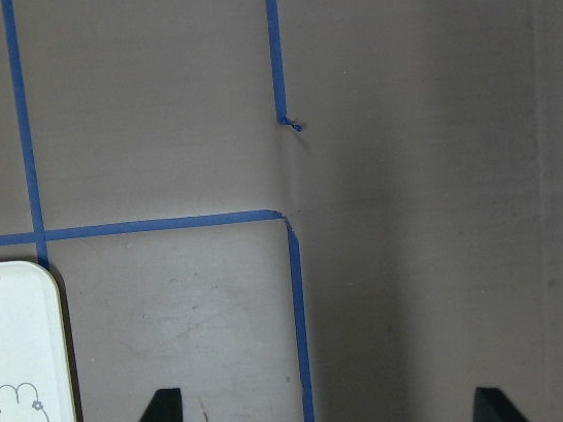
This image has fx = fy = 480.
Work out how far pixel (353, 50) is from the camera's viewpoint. around 445 mm
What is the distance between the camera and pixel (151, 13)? around 447 mm
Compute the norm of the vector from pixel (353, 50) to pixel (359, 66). around 16 mm
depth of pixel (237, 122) around 451 mm
